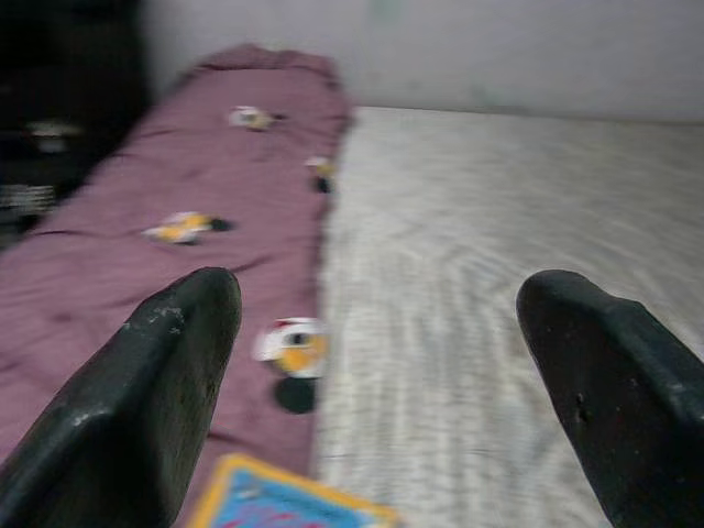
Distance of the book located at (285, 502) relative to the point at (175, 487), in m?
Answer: The distance is about 0.346 meters.
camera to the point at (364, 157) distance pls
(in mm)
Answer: 1011 millimeters or so.
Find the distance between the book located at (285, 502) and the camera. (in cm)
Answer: About 37.3 centimeters from the camera.
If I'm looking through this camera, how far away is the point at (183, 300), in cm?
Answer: The point at (183, 300) sits about 7.6 centimeters away.
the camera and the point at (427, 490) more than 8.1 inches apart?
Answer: yes
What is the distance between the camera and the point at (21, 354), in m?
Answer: Its depth is about 0.489 meters.
